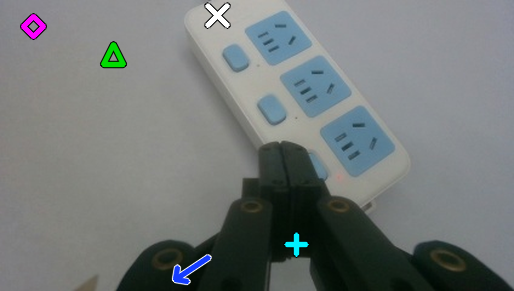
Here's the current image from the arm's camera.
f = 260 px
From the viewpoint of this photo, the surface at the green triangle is 7.6 inches away.
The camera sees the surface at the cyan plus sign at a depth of 3.2 inches.
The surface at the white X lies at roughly 6.8 inches from the camera.
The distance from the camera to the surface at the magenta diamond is 7.7 inches.
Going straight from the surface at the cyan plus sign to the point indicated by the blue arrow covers 1.6 inches.
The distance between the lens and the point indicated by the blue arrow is 2.1 inches.
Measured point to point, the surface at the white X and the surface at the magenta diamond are 5.6 inches apart.
